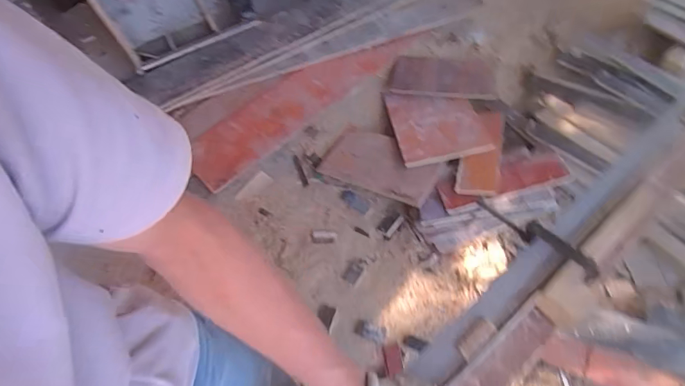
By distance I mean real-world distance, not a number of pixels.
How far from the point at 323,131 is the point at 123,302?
1454 mm

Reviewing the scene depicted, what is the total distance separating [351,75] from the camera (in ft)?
6.504

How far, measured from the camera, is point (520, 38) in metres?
2.046

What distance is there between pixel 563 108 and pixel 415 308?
0.994 metres

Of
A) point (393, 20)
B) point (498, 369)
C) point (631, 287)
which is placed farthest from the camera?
point (393, 20)

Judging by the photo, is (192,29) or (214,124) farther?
(192,29)

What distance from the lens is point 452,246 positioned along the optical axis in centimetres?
146.2

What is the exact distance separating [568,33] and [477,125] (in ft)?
2.496

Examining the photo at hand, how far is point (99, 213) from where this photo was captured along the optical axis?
0.251 meters

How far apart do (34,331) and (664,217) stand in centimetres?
162.4

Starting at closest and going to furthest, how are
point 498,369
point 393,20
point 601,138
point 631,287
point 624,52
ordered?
point 498,369 < point 631,287 < point 601,138 < point 624,52 < point 393,20

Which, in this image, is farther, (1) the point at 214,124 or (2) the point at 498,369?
(1) the point at 214,124

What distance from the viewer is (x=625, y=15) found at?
1732 millimetres

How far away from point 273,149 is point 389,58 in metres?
0.712

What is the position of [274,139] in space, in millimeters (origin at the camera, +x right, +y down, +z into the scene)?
(-289, -234, 1862)

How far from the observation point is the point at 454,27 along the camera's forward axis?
2064 mm

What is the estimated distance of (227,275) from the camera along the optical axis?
39.2 centimetres

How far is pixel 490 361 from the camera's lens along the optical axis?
614 mm

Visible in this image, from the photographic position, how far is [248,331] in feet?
1.353

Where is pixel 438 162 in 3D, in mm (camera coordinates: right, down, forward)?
(367, -116, 1573)

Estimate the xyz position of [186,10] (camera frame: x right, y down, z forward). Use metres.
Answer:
(-0.743, -0.880, 2.068)

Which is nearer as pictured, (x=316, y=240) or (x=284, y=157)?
(x=316, y=240)

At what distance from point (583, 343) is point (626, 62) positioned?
3.954ft
